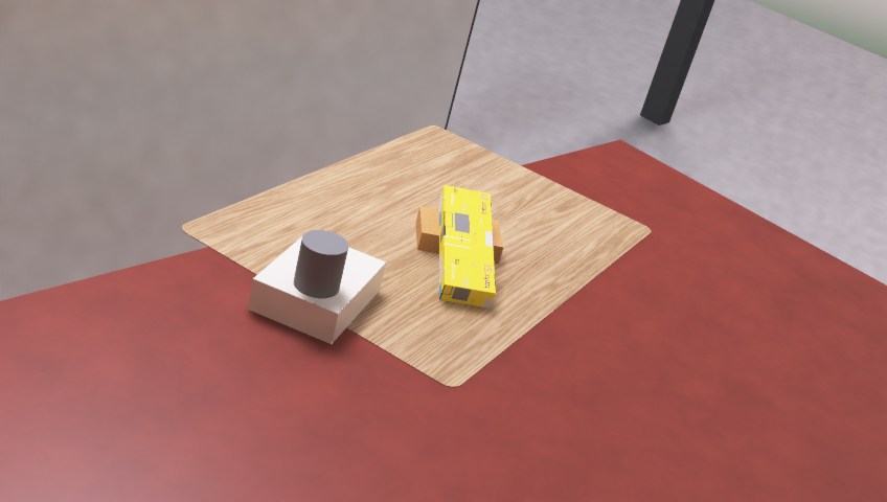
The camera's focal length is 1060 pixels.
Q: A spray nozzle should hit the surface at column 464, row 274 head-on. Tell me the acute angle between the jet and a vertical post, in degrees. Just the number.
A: 13
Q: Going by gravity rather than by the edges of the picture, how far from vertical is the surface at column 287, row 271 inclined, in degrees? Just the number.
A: 90
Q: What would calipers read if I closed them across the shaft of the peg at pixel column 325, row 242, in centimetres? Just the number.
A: 5
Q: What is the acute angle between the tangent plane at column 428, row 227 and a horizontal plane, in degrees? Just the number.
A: 0
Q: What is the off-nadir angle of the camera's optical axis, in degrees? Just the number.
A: 61
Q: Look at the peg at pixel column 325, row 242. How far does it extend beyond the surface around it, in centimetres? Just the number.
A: 5
